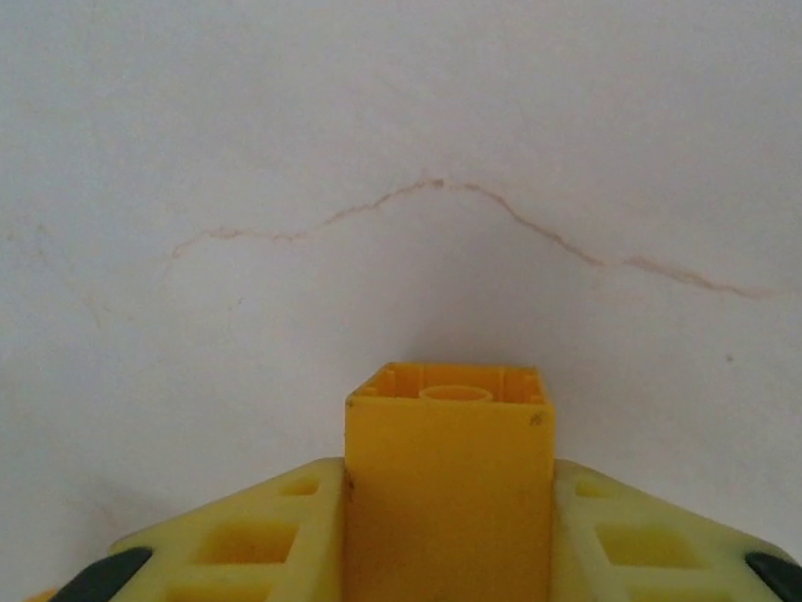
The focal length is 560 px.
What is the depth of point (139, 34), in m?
0.13
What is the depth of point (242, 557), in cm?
7.2
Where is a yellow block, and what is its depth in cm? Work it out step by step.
Location: (447, 440)
Opposite edges: (347, 497), (549, 499)
Apparent span = √((549 − 347)² + (499 − 497)²) = 202 px
Actual span ≈ 2.9 cm
Depth = focal length × actual span / apparent span = 560 × 2.9 / 202 = 8.0 cm
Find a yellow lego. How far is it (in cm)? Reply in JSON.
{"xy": [447, 524], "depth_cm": 8.2}
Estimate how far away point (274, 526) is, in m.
0.07
